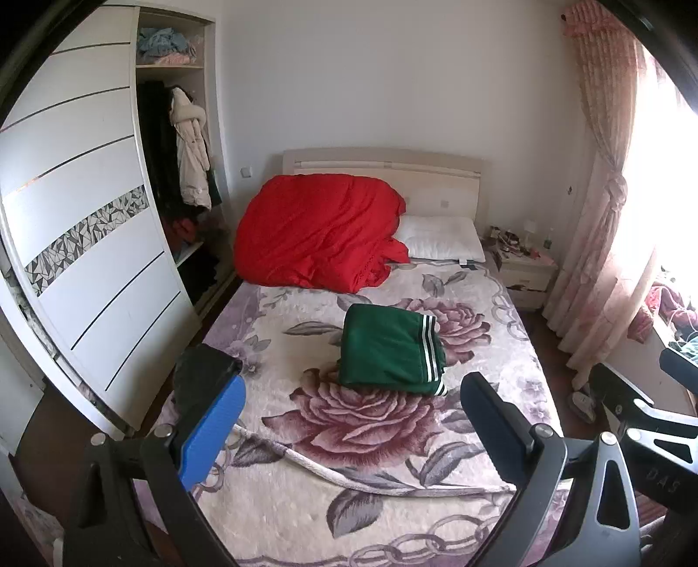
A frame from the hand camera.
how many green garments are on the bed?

there's one green garment on the bed.

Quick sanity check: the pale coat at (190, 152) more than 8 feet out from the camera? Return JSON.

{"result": false}

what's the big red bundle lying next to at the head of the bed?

the red bundle is next to a white pillow.

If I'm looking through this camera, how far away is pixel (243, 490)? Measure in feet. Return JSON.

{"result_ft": 1.5}

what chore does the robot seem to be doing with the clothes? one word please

folding

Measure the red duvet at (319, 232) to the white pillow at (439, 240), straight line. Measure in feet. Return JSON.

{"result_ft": 2.2}

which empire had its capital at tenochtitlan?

the aztec empire

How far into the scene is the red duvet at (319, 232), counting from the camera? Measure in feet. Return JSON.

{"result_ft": 3.8}

